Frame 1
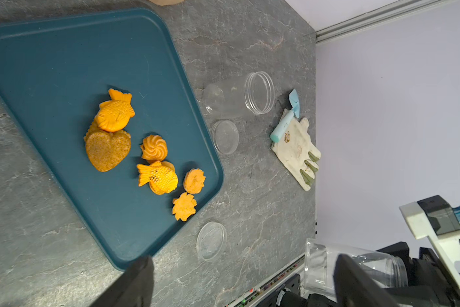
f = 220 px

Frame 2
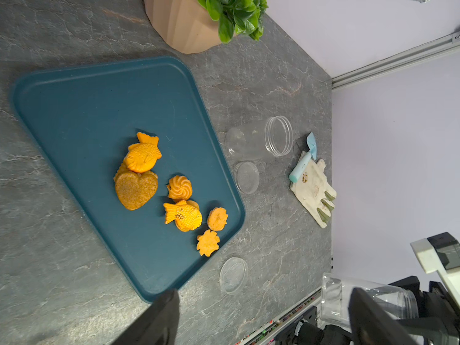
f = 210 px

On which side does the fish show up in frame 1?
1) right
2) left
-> 2) left
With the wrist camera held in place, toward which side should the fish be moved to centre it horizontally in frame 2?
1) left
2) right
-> 2) right
